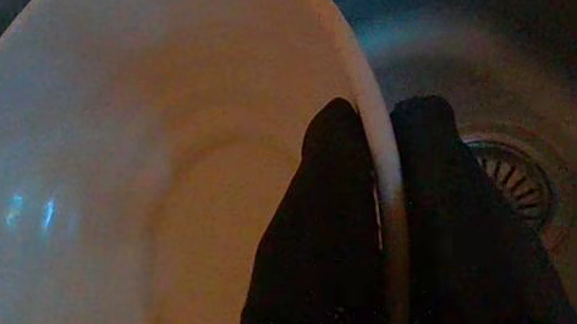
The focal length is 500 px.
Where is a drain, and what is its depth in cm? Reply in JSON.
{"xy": [518, 176], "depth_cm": 32.4}
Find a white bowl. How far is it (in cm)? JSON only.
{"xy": [124, 136], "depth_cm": 15.5}
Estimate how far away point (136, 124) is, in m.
0.154
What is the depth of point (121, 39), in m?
0.140
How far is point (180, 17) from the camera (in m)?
0.131
